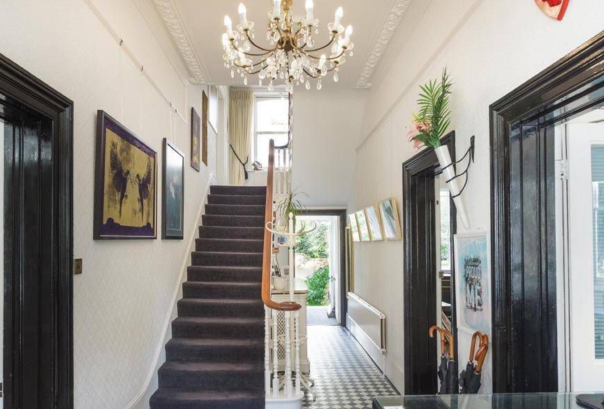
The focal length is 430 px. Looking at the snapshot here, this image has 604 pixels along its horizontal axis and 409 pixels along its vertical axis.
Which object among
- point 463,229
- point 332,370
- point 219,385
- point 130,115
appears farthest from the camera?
point 332,370

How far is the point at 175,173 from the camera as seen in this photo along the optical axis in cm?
470

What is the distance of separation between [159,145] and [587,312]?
3.73 m

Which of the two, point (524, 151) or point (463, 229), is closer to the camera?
point (524, 151)

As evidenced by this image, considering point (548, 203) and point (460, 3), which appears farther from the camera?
point (460, 3)

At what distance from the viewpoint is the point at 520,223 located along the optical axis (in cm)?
212

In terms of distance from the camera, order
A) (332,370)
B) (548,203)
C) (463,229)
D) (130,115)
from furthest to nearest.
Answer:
(332,370) > (130,115) > (463,229) > (548,203)

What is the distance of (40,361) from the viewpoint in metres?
2.18

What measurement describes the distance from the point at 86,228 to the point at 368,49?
11.0ft

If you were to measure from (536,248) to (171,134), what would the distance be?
12.3ft

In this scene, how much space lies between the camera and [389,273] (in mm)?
4807

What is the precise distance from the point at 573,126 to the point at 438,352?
8.57 ft

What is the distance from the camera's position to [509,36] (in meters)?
2.18

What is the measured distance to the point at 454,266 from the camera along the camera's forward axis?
9.48 ft

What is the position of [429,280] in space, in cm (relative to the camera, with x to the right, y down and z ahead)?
(118, 70, 387)

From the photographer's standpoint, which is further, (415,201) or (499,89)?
(415,201)

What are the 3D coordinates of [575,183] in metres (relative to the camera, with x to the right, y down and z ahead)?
(1.41, -0.11, 2.16)

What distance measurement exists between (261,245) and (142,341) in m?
2.58

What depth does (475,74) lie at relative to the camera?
2563 mm

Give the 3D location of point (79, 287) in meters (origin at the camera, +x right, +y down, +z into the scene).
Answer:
(-1.29, 0.49, 2.52)

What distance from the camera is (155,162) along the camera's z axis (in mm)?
3972

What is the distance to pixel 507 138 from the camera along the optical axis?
2.16 metres

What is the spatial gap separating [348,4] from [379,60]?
1274 millimetres
